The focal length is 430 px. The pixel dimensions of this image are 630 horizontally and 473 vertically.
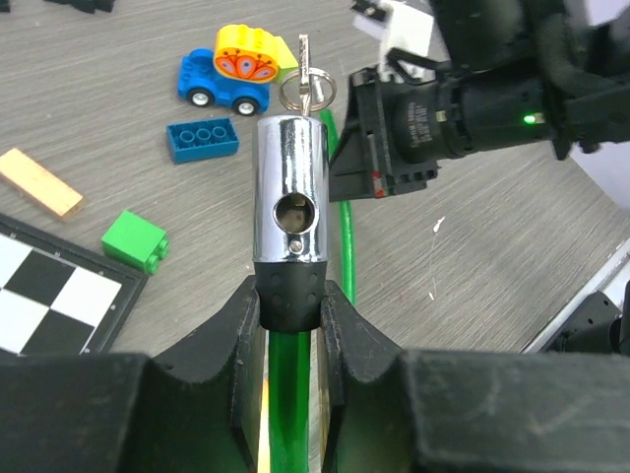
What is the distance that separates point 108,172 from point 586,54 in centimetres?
36.6

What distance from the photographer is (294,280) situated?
0.12 m

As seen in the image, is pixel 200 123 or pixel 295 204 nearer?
pixel 295 204

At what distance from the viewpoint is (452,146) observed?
0.30 m

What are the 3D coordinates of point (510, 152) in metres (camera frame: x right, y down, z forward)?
(0.261, -0.113, 0.578)

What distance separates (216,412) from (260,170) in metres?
0.07

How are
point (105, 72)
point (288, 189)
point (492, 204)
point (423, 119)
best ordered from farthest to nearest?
point (492, 204), point (105, 72), point (423, 119), point (288, 189)

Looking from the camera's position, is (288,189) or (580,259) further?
(580,259)

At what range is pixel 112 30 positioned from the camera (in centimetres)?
45.7

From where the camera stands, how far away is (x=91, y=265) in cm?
31.7

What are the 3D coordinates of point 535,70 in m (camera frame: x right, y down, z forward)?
(0.127, -0.096, 0.251)

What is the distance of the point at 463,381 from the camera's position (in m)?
0.03

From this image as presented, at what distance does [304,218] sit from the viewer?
0.380 feet

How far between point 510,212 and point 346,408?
50.9 cm

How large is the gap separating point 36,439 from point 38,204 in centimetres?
37.6

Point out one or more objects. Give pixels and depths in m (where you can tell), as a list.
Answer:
- chrome lock cylinder [292, 192]: 0.112 m
- key [304, 59]

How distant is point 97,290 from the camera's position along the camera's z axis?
1.018 ft

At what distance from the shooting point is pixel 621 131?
232mm
